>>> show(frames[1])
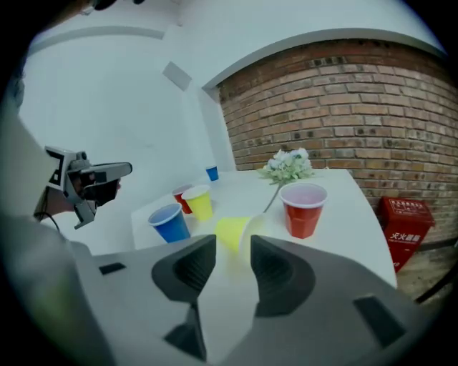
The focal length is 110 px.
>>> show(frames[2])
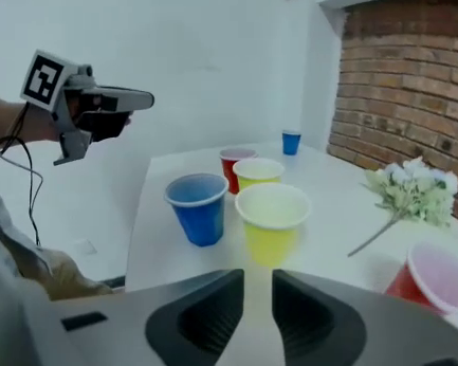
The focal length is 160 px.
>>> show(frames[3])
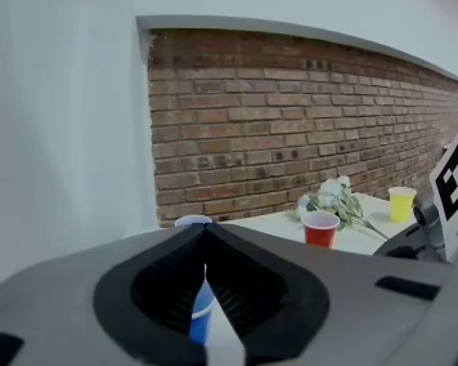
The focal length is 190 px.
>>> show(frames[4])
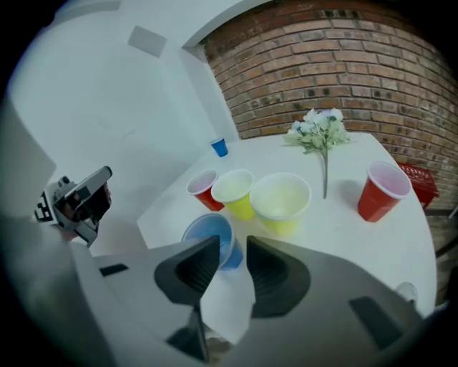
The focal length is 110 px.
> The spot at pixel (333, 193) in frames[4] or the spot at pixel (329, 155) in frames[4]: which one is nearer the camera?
spot at pixel (333, 193) in frames[4]
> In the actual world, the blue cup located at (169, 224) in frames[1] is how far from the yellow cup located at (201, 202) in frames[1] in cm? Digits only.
8.9
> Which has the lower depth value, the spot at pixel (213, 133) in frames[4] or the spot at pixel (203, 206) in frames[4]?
spot at pixel (203, 206) in frames[4]
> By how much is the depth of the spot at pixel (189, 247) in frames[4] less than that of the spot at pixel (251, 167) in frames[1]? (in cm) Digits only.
76.6
